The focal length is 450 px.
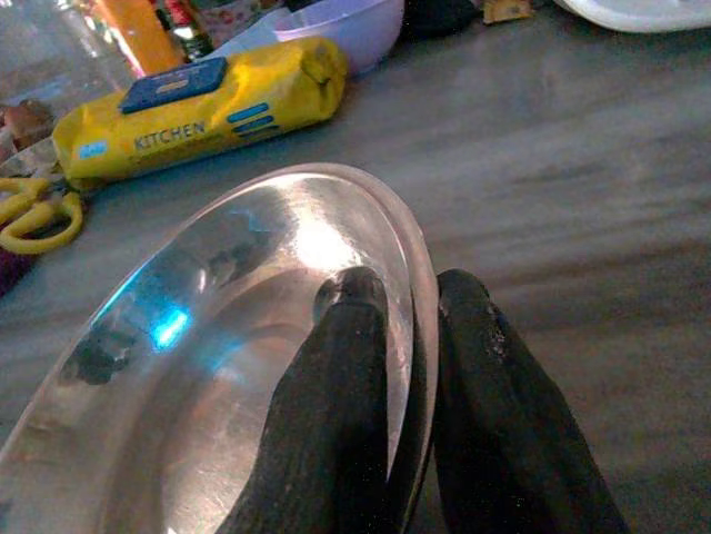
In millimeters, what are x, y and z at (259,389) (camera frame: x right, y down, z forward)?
(-34, 44, 157)

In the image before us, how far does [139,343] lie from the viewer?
0.181 metres

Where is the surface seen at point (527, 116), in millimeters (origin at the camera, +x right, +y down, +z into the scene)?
(101, -86, 264)

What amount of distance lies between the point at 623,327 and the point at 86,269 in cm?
30.4

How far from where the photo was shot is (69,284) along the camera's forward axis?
288mm

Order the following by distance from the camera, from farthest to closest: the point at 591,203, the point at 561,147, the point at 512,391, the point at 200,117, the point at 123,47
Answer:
the point at 123,47 > the point at 200,117 > the point at 561,147 > the point at 591,203 > the point at 512,391

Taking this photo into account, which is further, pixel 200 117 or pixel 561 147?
pixel 200 117

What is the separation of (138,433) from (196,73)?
29.0 centimetres

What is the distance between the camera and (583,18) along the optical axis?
34.9 cm

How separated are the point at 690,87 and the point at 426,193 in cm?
14.8

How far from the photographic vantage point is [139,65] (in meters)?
0.452

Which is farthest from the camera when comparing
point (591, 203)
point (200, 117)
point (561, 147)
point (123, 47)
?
point (123, 47)

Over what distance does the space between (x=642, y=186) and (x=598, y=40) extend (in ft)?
0.600

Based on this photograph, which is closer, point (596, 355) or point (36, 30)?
point (596, 355)

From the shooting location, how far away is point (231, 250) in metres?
0.184

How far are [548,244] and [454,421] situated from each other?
130mm

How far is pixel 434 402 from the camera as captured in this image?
0.241 feet

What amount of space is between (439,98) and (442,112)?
0.026 m

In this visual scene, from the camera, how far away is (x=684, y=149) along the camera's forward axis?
20.0 centimetres

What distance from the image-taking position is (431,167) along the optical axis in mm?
255

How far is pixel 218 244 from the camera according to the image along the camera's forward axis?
183mm

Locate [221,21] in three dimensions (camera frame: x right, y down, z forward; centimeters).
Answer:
(-14.2, -25.4, 47.5)
